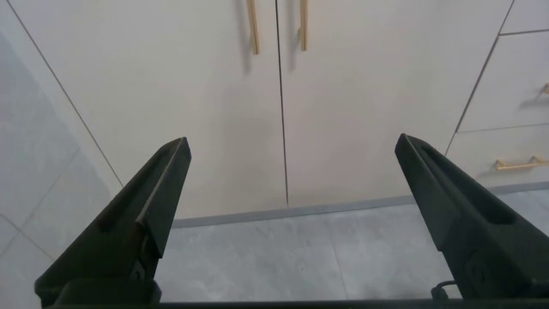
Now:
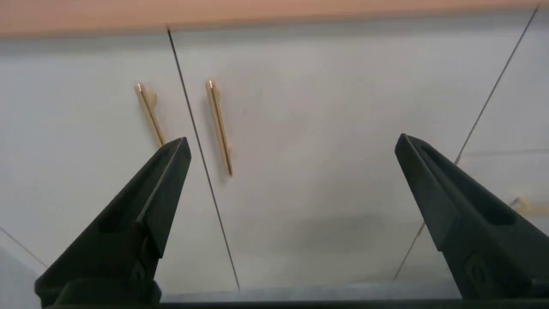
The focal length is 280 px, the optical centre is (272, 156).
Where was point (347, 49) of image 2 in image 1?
out of view
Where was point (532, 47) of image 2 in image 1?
out of view
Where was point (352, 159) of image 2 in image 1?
[404, 43]
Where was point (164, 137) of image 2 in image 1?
[255, 18]
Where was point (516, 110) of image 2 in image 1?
out of view
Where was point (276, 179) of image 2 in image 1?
[339, 67]
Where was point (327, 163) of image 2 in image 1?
[383, 48]
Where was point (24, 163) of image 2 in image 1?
[131, 50]
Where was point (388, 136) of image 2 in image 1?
[435, 16]
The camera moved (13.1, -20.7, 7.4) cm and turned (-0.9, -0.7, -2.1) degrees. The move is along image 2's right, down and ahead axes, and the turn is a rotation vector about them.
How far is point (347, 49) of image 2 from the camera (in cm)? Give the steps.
Match in image 1: out of view, so can't triangulate
Depth ≈ 30.1 cm
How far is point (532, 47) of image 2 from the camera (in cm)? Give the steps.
Match in image 1: out of view, so can't triangulate
Depth ≈ 31.2 cm
